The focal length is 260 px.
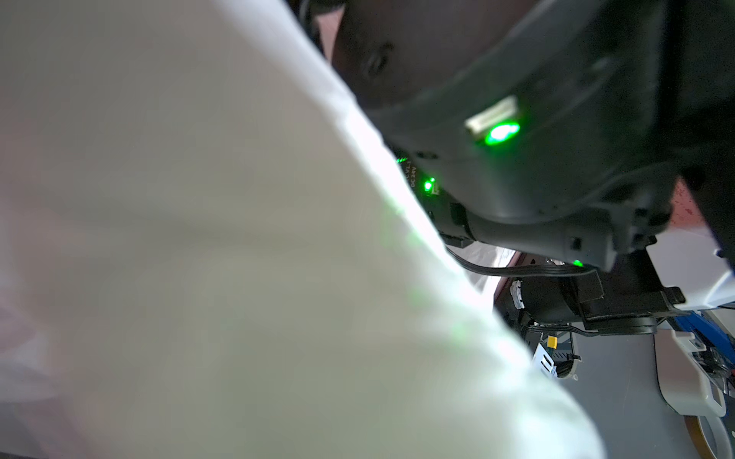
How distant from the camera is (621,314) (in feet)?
0.723

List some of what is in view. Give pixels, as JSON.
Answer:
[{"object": "plastic bag", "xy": [199, 239]}, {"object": "green lamp", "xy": [501, 132]}]
